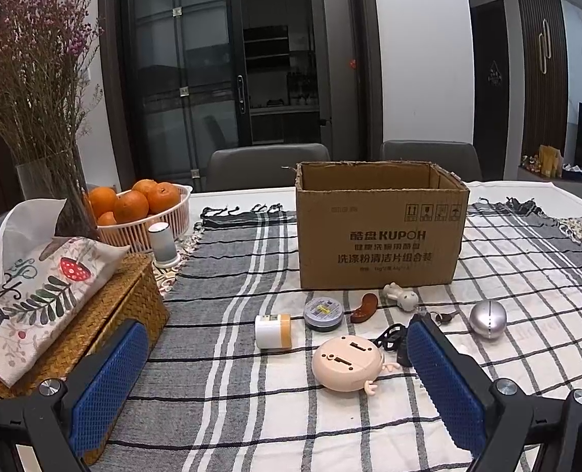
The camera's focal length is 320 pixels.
how far away is the spot at pixel (239, 7) from the camera in this shot
In feet, please. No need to be exact.
=> 4
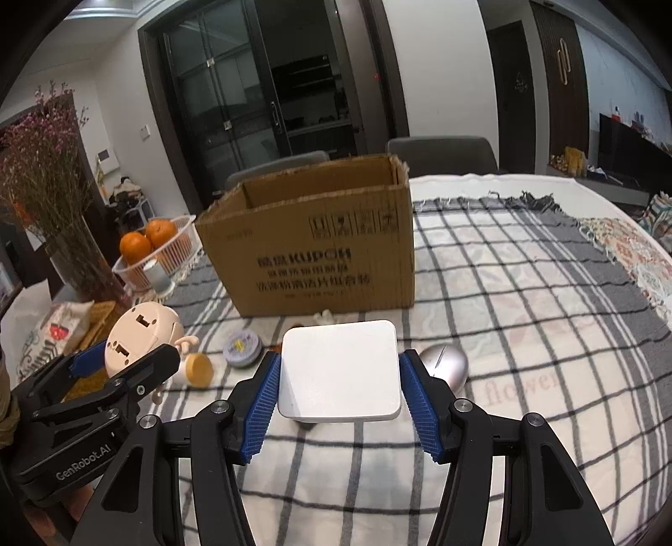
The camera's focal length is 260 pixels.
how far away is the spot at pixel (218, 133) from the camera in this shot
In feet, please. No need to be exact.
=> 4
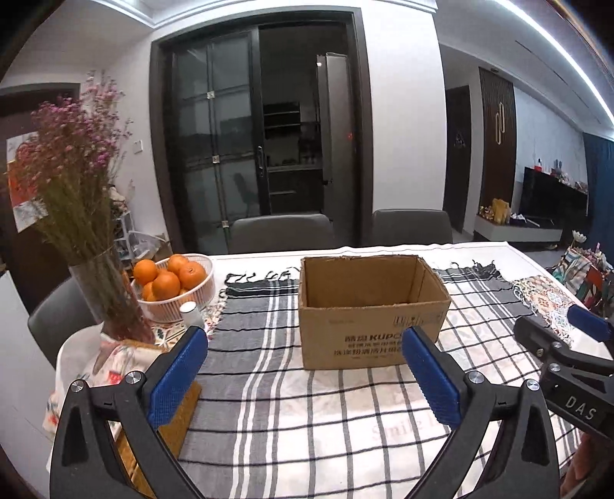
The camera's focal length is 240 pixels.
how far away is the spot at pixel (230, 171) from the camera in this shot
In feet, please. No need to be exact.
=> 5
